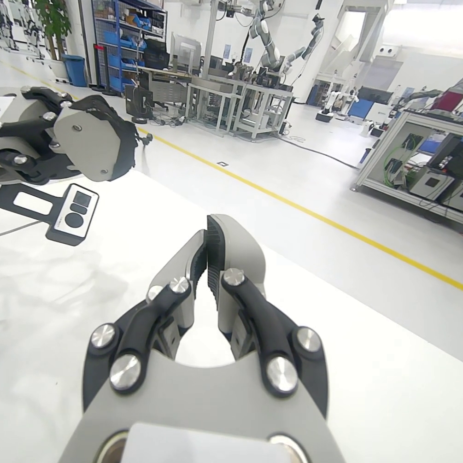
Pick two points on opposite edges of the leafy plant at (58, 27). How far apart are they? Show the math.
Real span ≈ 49.5 cm
Edge pixels: (44, 31), (70, 24)
Apparent span = √((70 − 44)² + (31 − 24)²) = 27 px
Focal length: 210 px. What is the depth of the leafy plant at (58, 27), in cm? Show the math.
Distance from the camera = focal length × real span ÷ apparent span = 210 × 49.5 ÷ 27 = 385.0 cm
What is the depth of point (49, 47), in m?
4.01
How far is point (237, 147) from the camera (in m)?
3.27
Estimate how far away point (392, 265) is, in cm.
160.5
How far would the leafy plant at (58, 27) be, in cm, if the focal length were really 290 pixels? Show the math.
Distance from the camera = focal length × real span ÷ apparent span = 290 × 49.5 ÷ 27 = 531.7 cm
